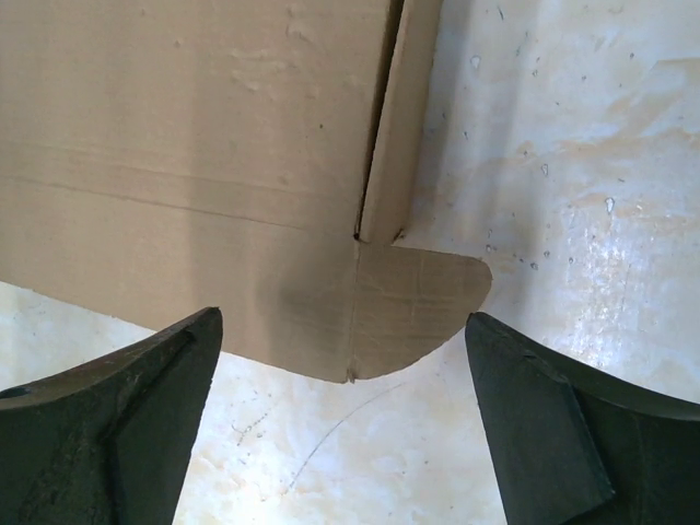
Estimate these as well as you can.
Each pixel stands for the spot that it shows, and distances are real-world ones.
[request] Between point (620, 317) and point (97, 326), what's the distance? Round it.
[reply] Around 30 cm.
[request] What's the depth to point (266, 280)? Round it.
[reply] Around 16 cm.
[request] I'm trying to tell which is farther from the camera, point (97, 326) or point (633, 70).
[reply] Point (97, 326).
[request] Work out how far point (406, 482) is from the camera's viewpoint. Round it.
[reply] Around 23 cm.
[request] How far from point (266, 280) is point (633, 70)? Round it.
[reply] Around 17 cm.
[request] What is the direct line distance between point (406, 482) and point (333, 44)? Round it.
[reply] Around 21 cm.
